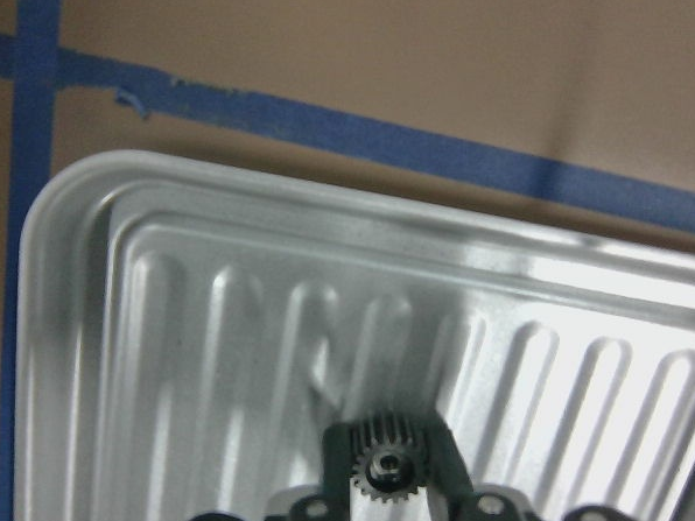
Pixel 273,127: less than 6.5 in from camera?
Yep.
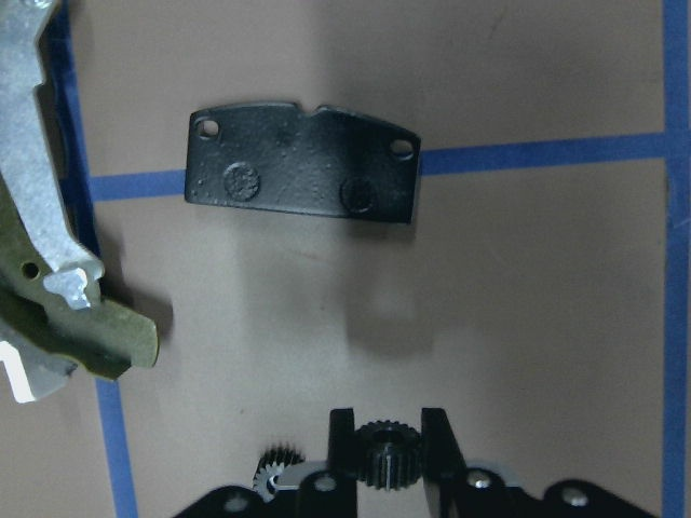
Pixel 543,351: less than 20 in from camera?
Yep.
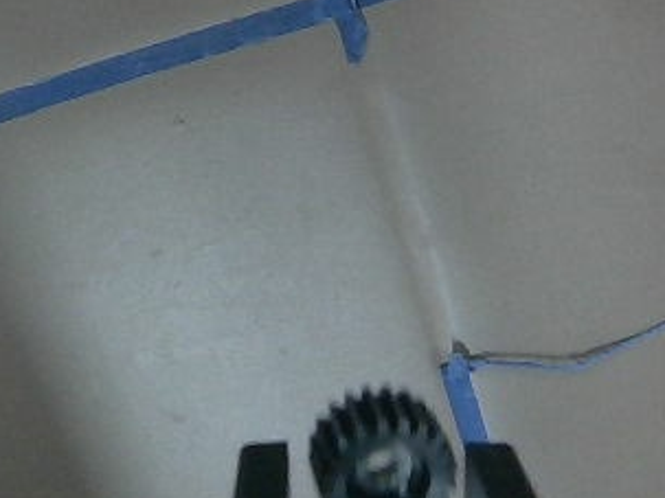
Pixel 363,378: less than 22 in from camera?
Yep.
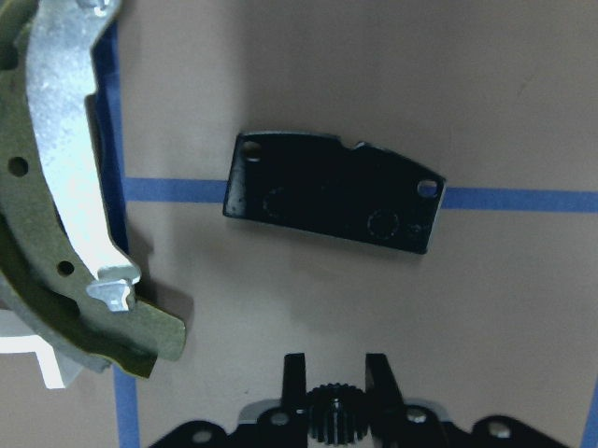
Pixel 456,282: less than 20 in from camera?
Yep.
